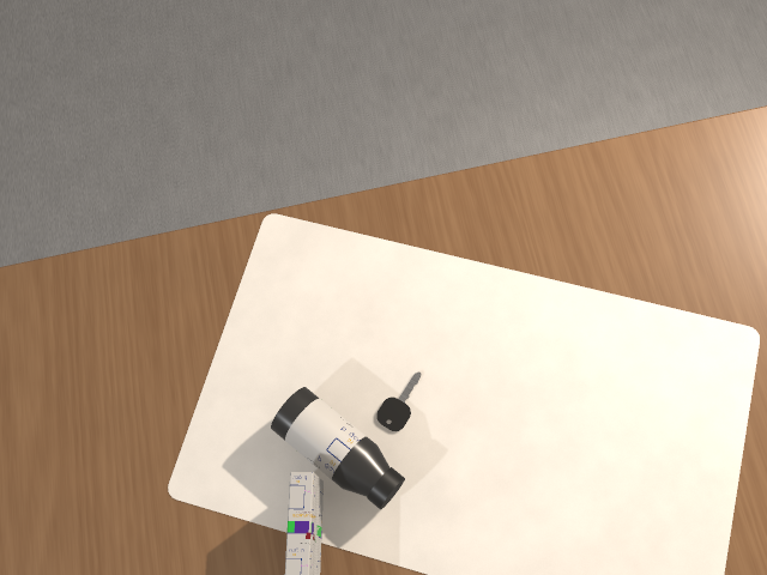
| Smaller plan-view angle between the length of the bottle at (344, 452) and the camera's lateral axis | 39° |
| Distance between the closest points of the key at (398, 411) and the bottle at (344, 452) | 2.1 centimeters |
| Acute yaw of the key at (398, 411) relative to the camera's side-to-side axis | 57° |
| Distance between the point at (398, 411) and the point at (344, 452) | 6.7 centimeters |
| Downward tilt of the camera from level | 70° |
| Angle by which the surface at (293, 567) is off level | 1° |
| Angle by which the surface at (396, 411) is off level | 0° |
